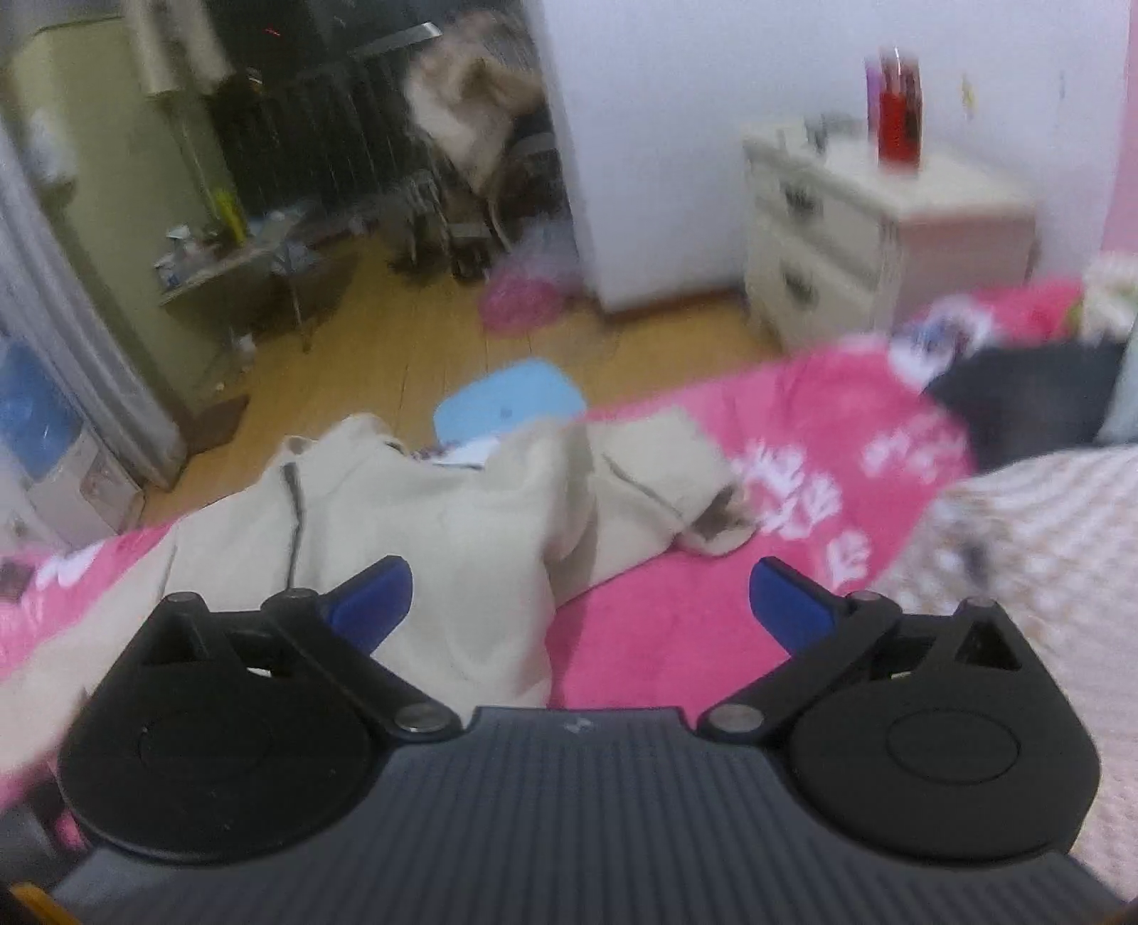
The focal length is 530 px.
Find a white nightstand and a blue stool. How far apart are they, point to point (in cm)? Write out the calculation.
White nightstand: pixel (875, 235), depth ≈ 67.1 cm
Blue stool: pixel (509, 406), depth ≈ 92.9 cm
Gap across the image ≈ 62.4 cm
Depth gap = 92.9 - 67.1 = 25.8 cm
Straight-line distance = √(gap across the image² + depth gap²) = √(62.4² + 25.8²) = 67.5 cm
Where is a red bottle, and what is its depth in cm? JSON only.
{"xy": [900, 114], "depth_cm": 61.9}
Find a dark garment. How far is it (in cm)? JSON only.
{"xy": [1025, 406], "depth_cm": 31.0}
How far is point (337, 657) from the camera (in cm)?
6.8
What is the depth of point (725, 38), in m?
0.939
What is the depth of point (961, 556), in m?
0.146
